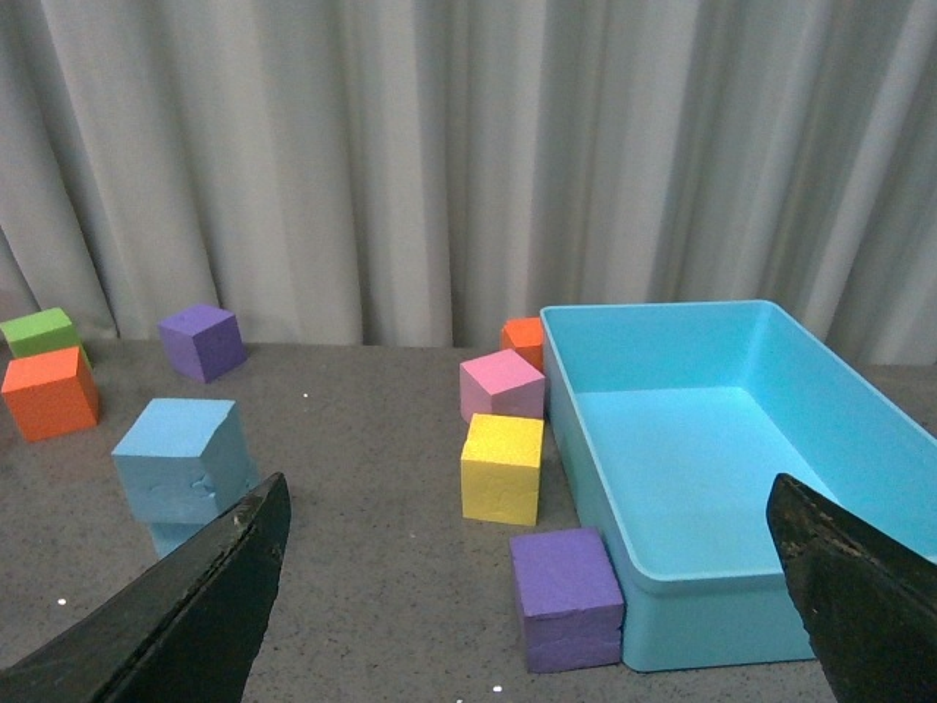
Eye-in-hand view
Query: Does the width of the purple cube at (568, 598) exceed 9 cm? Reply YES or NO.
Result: NO.
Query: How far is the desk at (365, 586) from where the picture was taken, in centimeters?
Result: Approximately 41.6 cm.
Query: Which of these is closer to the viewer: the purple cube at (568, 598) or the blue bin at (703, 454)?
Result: The purple cube.
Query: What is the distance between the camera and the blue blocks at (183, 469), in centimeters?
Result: Approximately 37.1 cm.
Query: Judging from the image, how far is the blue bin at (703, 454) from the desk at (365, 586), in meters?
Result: Approximately 0.320 m.
